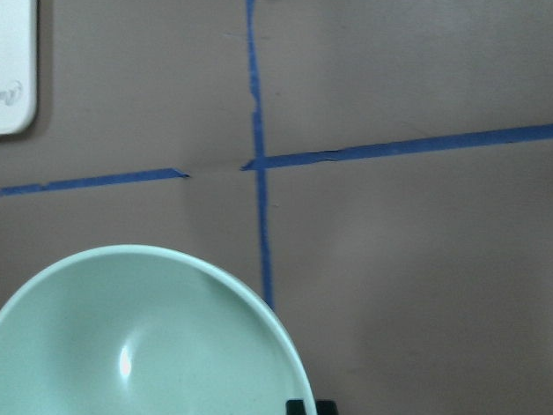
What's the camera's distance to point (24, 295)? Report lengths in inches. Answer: ~7.1 inches
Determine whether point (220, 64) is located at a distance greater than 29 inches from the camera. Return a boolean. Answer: False
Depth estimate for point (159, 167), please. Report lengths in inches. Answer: ~15.5 inches
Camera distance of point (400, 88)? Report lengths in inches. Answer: ~12.2 inches
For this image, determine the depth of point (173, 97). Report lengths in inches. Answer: ~15.2 inches
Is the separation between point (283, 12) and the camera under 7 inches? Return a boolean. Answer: False
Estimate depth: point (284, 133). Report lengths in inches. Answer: ~13.6 inches
